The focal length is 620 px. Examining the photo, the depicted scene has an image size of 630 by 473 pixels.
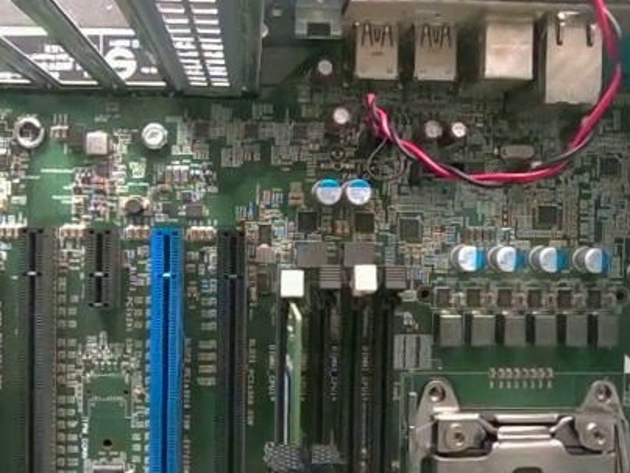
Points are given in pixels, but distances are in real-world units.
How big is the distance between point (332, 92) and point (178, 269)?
0.077m

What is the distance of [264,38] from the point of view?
185mm

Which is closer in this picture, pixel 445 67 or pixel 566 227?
pixel 445 67

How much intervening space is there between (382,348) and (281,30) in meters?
0.105

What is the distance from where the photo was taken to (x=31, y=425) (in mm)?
189

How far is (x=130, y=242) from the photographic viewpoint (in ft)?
0.647

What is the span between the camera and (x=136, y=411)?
198 millimetres

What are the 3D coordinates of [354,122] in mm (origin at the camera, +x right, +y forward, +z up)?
(13, 205, 38)

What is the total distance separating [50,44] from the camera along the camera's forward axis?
15.0 cm

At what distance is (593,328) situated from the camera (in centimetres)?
21.0

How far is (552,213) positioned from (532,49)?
2.24 inches

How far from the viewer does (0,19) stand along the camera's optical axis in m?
0.130

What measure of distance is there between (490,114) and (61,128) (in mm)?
142

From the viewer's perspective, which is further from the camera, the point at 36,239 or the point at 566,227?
the point at 566,227

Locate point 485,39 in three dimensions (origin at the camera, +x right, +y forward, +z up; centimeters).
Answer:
(4.9, 18.0, 5.7)

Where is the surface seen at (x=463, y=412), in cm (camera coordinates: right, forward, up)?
(4.9, 20.7, -5.8)

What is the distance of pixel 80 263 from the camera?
0.641 feet

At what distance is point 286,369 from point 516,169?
0.334 feet

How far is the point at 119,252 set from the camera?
193mm

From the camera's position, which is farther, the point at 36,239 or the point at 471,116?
the point at 471,116

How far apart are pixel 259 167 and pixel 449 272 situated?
0.072 metres
